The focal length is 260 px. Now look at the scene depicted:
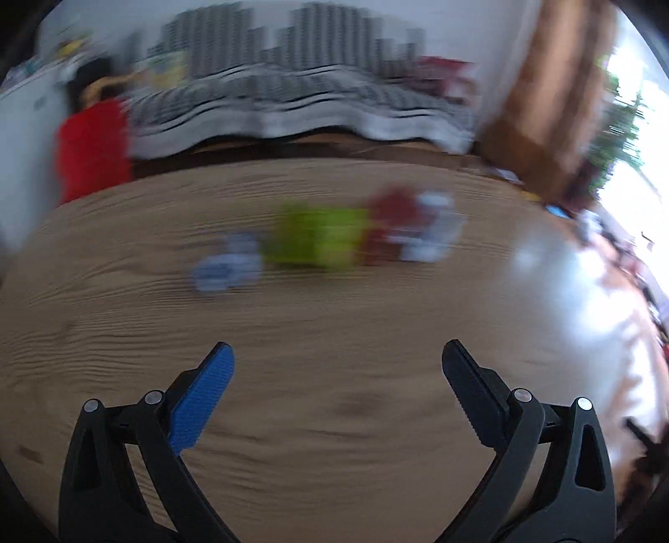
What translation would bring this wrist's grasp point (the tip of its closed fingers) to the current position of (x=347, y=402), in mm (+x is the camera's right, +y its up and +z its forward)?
(10, -65, 49)

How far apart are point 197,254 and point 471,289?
0.31 metres

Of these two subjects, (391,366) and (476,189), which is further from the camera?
(476,189)

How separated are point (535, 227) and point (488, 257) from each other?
22.7 centimetres

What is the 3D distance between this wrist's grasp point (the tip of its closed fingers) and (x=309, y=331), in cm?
8.8

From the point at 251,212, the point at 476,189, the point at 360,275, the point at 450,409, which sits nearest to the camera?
the point at 450,409

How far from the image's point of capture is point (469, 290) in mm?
269

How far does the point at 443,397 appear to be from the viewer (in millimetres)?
188

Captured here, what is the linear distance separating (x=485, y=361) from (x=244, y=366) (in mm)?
223

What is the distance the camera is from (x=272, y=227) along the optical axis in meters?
0.29

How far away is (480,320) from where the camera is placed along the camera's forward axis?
0.797 ft

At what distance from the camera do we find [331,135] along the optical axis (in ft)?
2.77

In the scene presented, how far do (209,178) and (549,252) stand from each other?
60.2cm

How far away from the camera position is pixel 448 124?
2.968 ft

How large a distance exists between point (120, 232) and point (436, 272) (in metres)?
0.41

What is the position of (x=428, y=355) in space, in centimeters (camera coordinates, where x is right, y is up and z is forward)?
(8.3, -7.5, 21.2)

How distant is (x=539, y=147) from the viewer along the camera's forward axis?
4.488 ft

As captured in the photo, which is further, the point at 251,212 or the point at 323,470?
the point at 251,212

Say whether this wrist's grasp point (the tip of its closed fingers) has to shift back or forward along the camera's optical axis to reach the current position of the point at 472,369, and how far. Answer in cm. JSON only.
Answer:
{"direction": "back", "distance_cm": 4.8}

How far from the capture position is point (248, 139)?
2.502 ft

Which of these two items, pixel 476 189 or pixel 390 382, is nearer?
pixel 390 382

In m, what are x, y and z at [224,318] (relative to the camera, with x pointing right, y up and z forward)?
(-0.098, -0.040, 0.209)

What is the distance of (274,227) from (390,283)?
0.14 meters

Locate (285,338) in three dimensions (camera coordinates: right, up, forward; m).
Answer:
(-0.042, -0.055, 0.207)

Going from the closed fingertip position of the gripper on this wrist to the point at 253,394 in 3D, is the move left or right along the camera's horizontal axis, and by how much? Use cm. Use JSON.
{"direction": "left", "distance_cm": 6.2}

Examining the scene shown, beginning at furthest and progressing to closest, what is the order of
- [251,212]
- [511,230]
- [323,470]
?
1. [511,230]
2. [251,212]
3. [323,470]

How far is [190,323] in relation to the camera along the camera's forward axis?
0.654 feet
